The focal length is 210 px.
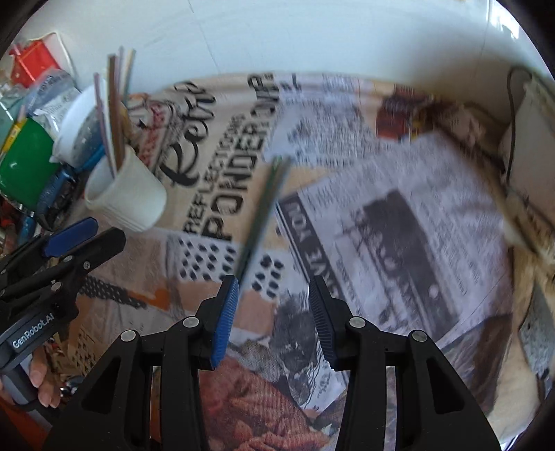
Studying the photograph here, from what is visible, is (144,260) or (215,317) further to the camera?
(144,260)

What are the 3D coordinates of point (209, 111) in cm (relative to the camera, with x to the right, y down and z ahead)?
(-11.2, -21.4, 33.6)

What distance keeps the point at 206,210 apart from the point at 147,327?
162 mm

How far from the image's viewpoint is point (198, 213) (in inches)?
9.85

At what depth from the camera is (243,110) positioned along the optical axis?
1.038 ft

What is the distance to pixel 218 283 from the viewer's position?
212mm

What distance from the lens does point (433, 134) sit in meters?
0.234

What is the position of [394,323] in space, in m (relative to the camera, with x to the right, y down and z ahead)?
(0.116, 0.089, 0.163)

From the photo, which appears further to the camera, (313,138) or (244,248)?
(313,138)

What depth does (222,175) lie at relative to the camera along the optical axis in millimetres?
267

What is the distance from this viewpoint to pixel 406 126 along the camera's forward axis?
247 mm

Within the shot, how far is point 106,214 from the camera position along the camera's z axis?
20.0 centimetres

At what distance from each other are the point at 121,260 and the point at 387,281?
0.332 meters

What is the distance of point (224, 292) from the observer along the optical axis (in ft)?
0.329

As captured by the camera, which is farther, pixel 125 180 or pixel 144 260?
pixel 144 260

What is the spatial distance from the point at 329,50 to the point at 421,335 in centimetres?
34.1

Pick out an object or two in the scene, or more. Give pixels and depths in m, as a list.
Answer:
- newspapered counter (381, 243): 0.193 m

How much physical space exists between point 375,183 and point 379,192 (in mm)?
12
